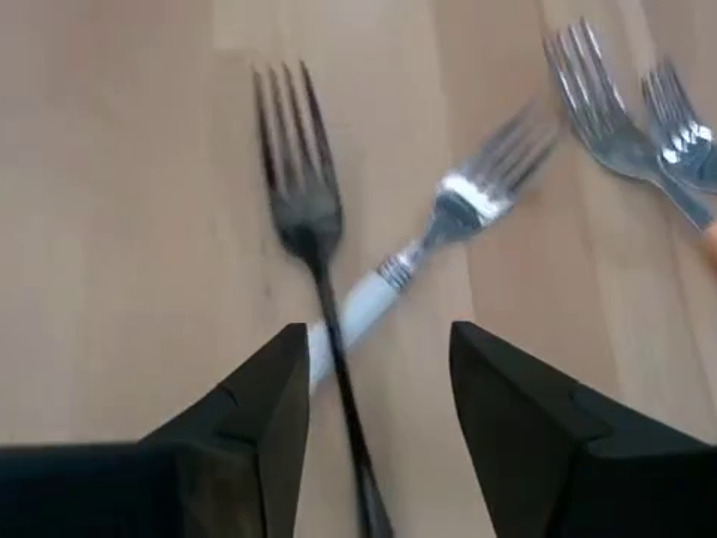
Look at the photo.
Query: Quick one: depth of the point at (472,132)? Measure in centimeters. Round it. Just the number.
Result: 19
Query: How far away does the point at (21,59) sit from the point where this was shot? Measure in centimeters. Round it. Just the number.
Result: 18
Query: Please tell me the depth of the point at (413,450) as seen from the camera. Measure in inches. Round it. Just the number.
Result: 6
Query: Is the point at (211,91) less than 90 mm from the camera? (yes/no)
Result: no
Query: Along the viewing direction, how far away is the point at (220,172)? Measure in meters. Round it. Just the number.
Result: 0.18
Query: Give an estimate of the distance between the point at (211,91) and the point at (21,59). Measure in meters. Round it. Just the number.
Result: 0.08
